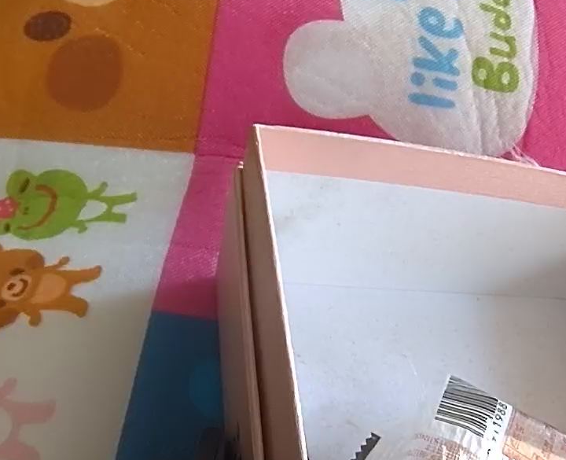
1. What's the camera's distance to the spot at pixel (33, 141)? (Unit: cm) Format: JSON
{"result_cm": 25.4}
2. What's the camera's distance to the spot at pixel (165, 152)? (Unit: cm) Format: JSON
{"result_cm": 26.6}
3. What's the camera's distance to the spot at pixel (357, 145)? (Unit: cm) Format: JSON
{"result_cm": 16.7}
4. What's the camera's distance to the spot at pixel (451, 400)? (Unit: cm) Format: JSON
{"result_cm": 14.2}
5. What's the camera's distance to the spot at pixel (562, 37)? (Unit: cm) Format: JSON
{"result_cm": 28.1}
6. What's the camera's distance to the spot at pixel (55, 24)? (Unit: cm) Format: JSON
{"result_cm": 25.8}
